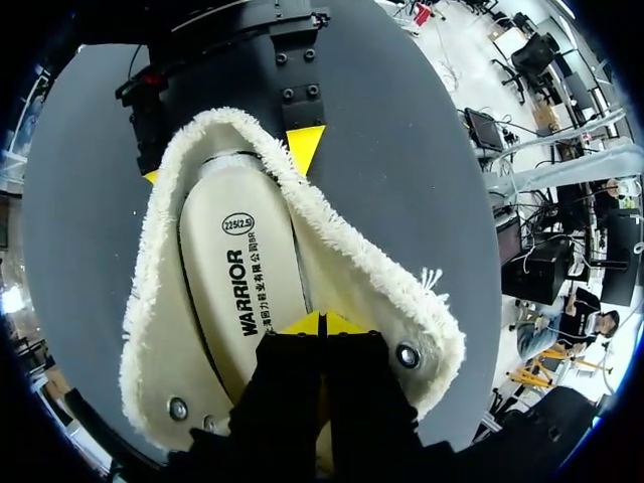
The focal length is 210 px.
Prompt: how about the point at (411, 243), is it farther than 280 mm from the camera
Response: No

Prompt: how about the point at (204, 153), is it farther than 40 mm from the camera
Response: Yes

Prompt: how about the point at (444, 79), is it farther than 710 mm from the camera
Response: Yes

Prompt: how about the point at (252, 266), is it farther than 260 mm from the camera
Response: No

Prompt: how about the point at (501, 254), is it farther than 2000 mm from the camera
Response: No

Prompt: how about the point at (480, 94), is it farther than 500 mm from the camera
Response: Yes

